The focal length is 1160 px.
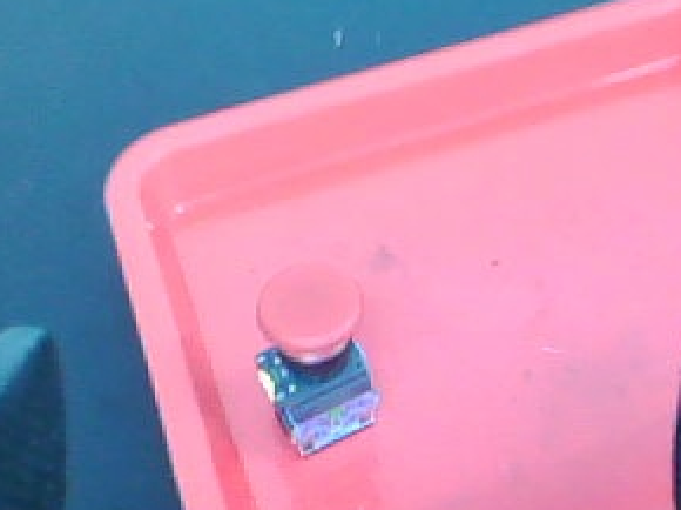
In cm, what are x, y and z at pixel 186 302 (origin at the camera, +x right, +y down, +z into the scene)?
(-6.6, 2.0, 51.1)

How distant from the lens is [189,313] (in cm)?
50.5

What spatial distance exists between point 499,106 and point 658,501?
0.690 feet

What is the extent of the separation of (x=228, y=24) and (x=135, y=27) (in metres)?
0.052

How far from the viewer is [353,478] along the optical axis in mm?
457

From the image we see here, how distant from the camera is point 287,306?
1.366 ft

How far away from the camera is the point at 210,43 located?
623mm

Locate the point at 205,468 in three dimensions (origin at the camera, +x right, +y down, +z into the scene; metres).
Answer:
(-0.048, 0.075, 0.430)

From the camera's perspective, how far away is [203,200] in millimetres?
546

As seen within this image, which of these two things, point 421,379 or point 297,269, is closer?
point 297,269

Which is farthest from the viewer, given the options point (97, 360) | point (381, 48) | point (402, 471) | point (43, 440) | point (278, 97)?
point (381, 48)

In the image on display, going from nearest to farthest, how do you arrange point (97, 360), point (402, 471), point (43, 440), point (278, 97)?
1. point (43, 440)
2. point (402, 471)
3. point (97, 360)
4. point (278, 97)

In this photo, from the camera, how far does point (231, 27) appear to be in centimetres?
63.1

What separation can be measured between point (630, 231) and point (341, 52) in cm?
18.6

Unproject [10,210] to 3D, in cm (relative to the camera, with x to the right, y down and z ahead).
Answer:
(-15.6, -2.2, 55.9)

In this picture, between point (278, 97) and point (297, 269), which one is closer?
point (297, 269)

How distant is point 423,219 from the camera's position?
0.532 metres

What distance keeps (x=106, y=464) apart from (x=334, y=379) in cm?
10.1

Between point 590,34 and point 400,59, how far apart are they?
0.331ft

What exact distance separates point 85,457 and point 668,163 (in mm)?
291

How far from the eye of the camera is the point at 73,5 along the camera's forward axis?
651 mm

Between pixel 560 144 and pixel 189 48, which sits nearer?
pixel 560 144

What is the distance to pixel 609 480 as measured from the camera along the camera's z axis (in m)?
0.448
